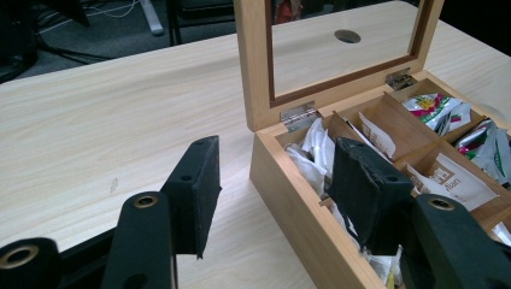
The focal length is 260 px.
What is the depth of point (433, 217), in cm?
6.2
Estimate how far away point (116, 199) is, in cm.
25.4
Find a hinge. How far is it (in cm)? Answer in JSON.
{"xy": [299, 117], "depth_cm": 23.7}
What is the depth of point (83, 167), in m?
0.272
